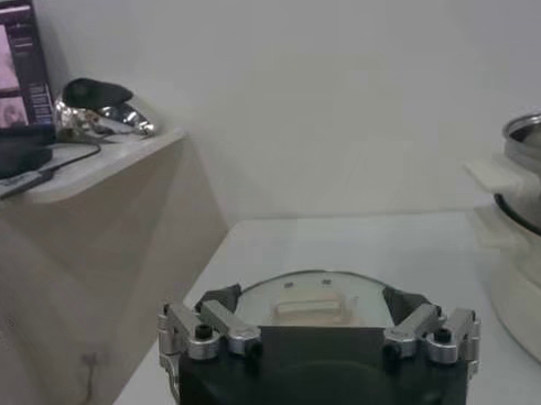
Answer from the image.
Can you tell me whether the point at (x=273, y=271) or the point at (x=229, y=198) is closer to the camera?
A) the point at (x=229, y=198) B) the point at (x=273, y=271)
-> B
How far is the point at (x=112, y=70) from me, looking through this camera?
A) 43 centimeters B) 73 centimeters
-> B
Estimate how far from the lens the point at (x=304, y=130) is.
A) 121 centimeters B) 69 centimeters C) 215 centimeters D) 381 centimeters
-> B
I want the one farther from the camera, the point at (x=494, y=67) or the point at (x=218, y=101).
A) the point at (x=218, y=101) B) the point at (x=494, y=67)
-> A
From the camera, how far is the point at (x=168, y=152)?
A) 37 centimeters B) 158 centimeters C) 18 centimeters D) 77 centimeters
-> D
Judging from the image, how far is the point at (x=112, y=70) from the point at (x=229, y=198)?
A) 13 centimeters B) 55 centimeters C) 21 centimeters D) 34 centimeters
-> D
